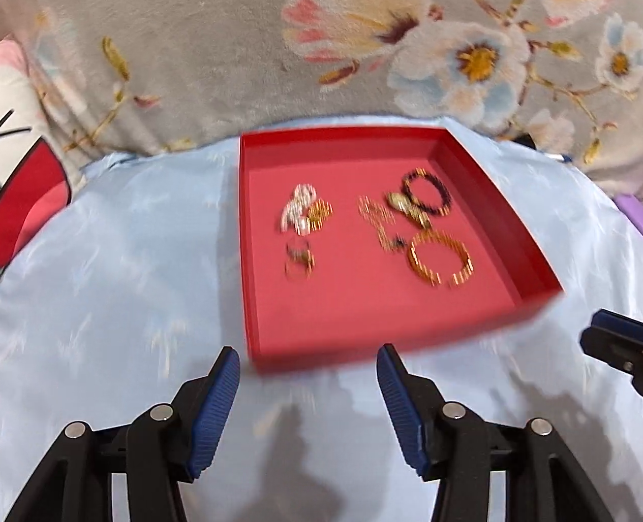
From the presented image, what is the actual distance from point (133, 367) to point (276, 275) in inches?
5.33

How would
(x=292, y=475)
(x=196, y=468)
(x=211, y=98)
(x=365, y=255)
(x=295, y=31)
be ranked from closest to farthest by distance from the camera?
(x=196, y=468) → (x=292, y=475) → (x=365, y=255) → (x=295, y=31) → (x=211, y=98)

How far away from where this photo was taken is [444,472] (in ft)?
0.200

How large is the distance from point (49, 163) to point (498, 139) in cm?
67.6

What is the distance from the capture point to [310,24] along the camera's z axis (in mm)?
291

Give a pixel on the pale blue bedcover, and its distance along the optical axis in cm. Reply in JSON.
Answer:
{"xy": [102, 295], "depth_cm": 23.0}

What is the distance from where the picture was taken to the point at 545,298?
0.632 feet

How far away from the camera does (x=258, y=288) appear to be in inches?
9.52

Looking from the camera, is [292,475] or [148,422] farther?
[292,475]

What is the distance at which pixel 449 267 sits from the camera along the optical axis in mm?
266

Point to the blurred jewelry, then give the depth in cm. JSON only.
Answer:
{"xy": [438, 256], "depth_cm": 27.3}

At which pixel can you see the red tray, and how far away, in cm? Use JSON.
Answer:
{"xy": [382, 305], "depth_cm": 24.0}

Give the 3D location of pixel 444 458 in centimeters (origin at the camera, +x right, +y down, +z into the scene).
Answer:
(3.1, 4.8, 6.1)

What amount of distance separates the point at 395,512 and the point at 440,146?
37.4 centimetres

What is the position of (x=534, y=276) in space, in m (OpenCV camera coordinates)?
(0.188, 0.013, 0.229)

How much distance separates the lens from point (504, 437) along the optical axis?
0.066 m

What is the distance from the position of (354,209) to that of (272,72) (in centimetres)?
21.5

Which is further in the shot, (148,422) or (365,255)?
(365,255)

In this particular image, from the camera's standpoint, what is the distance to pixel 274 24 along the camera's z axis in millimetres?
287

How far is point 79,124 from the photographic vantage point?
1.102 feet
